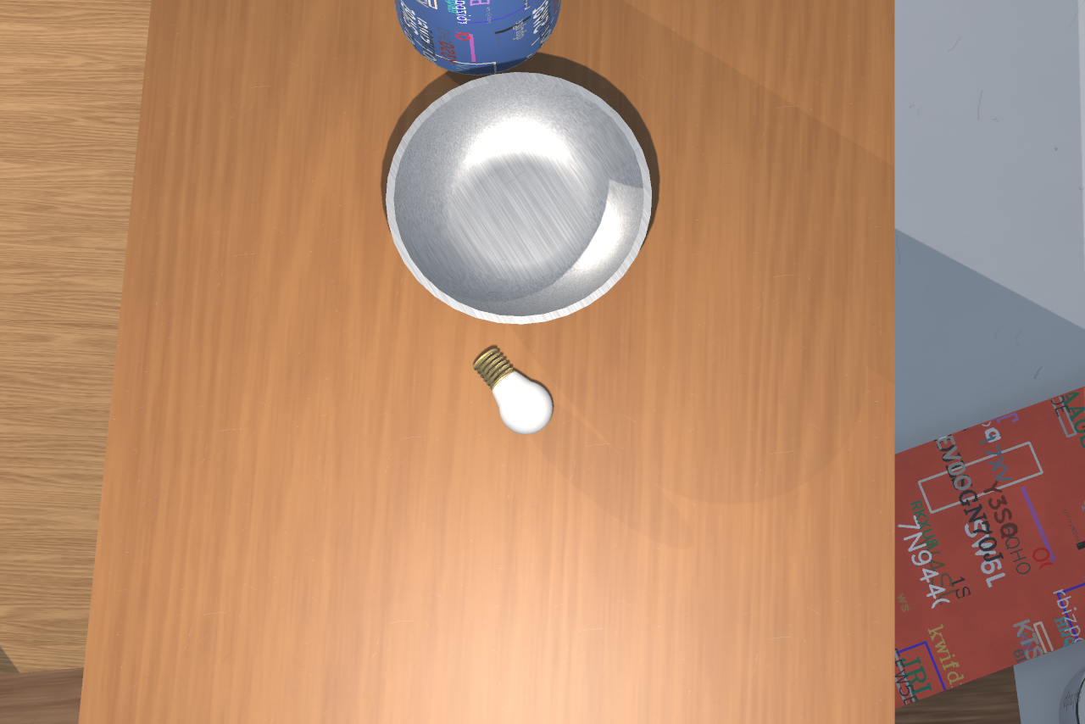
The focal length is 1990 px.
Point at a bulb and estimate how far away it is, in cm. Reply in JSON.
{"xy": [514, 394], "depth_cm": 73.5}
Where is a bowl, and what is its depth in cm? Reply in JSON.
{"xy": [519, 197], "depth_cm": 77.0}
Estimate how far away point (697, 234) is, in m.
0.77
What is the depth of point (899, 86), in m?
1.21
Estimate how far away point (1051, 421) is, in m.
1.15
